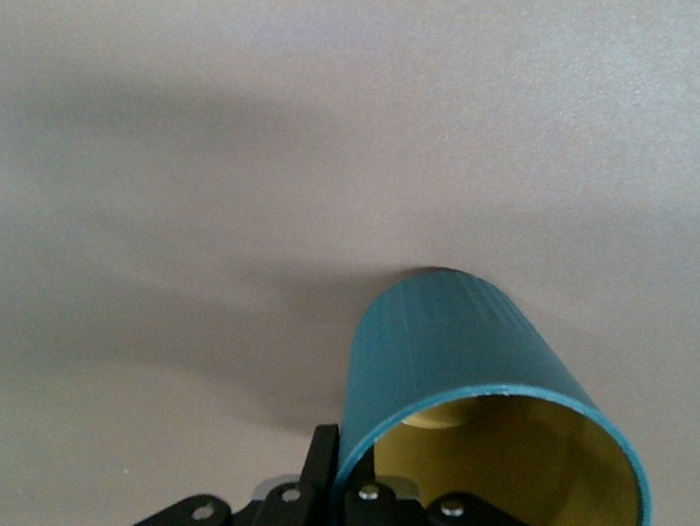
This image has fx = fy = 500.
- Depth of the surface at (181, 387) from the viewer?
[1] 642 mm [2] 392 mm [3] 239 mm
- 3
- In this picture, how far from the camera is the surface at (184, 136)?
[1] 323 mm [2] 518 mm [3] 202 mm
- 3
- Based on this photo, what's the distance between the surface at (181, 387) and the surface at (101, 48)?
[1] 81 mm [2] 148 mm [3] 271 mm
- 2
- please estimate depth for the surface at (390, 363)
[1] 73 mm [2] 141 mm
- 2
- What's the 3D distance the surface at (425, 65) to the surface at (184, 136)?
[1] 54 mm [2] 16 mm [3] 98 mm [4] 29 mm
- 3
- What's the length of the vector from the surface at (390, 363) to the surface at (317, 124)?
[1] 100 mm [2] 162 mm
- 1
